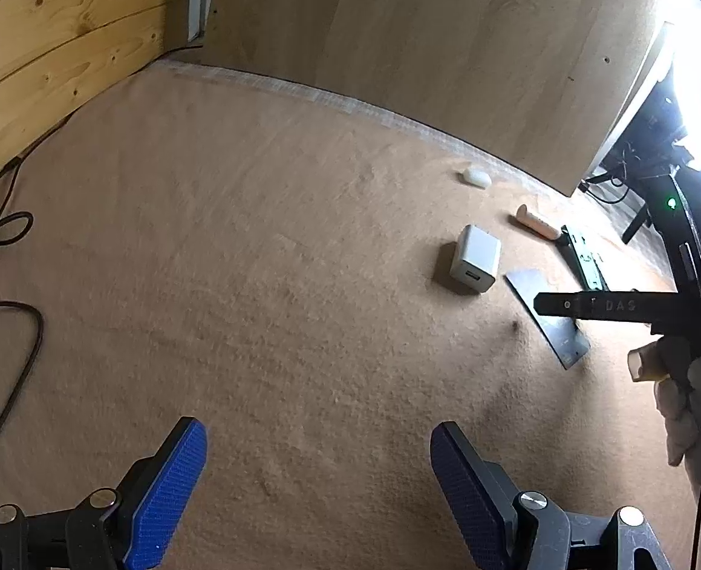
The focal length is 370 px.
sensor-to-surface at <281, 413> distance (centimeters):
19.4
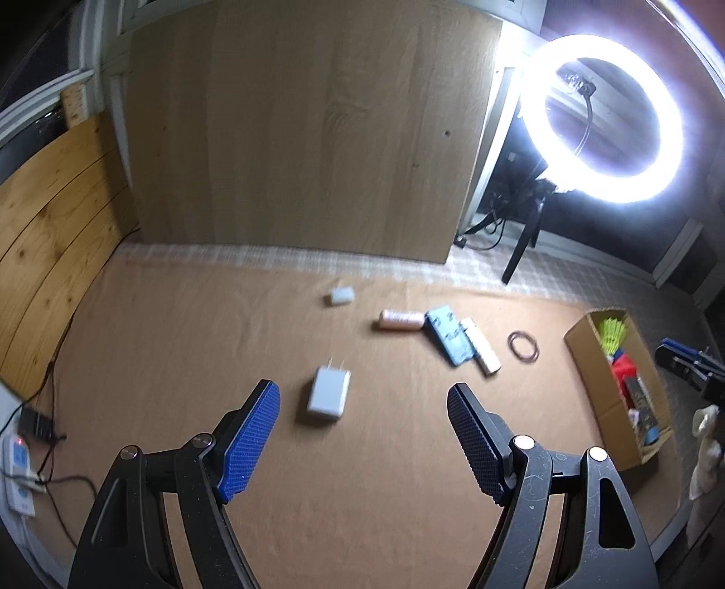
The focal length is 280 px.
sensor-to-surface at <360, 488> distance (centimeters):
22.6
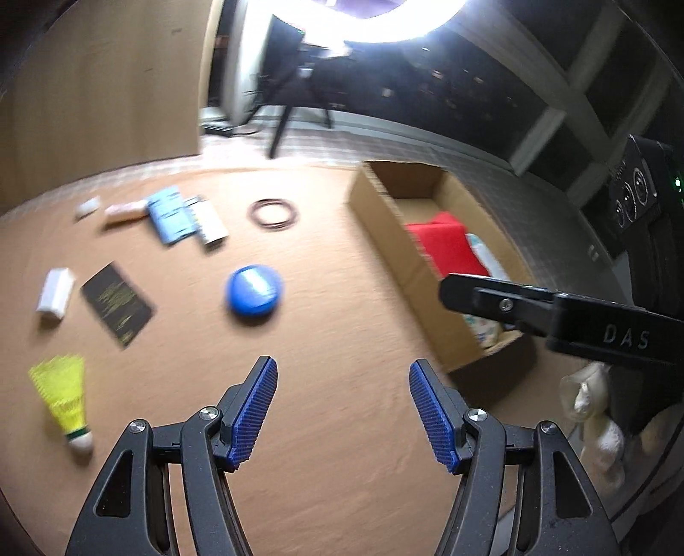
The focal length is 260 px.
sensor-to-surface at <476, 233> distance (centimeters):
34.6
